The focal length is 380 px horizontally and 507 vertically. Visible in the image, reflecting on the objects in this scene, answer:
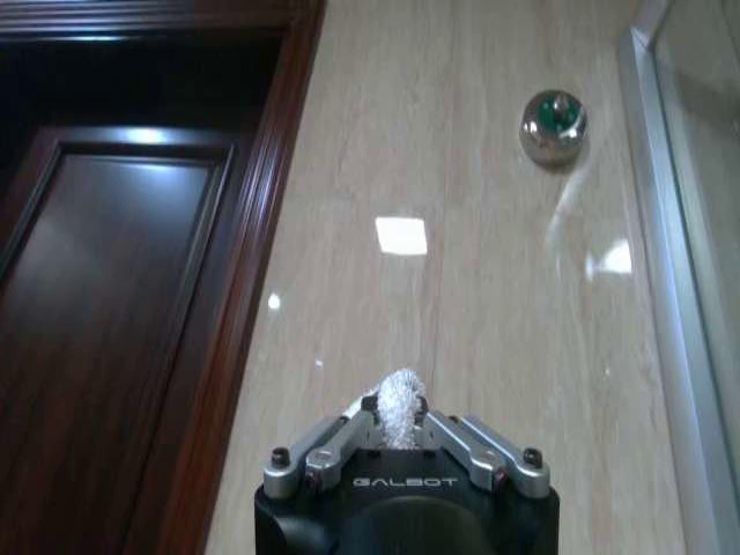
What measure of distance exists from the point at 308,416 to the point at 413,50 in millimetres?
389

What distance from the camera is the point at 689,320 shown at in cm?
32.4

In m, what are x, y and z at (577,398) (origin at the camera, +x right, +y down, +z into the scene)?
(0.185, 0.079, 0.340)

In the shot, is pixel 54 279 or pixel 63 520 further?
pixel 54 279

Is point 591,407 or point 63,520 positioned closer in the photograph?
point 591,407

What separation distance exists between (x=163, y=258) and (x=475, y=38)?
50.9cm

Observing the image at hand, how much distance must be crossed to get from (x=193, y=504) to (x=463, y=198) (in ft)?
1.202

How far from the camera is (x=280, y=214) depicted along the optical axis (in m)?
0.459

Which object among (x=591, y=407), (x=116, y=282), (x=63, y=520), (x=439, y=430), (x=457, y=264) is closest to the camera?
(x=439, y=430)

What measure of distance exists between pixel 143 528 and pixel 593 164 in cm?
63.0

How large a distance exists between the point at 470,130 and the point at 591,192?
146mm

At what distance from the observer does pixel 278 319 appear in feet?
1.358

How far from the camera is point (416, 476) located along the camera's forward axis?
0.446 feet

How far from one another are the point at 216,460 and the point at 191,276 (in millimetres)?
255

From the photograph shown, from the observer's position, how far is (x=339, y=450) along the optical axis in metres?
0.139

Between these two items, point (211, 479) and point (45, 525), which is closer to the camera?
point (211, 479)

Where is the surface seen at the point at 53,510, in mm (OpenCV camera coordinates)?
(-418, 222, 480)

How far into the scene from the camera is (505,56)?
0.483m

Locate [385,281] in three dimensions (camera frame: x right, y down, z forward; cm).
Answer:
(1.1, -0.1, 40.8)

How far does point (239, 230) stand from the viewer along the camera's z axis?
44.5cm

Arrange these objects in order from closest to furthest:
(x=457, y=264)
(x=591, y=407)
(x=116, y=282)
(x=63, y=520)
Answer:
(x=591, y=407) → (x=457, y=264) → (x=63, y=520) → (x=116, y=282)

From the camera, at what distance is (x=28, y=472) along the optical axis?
0.498 m

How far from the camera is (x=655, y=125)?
15.20 inches
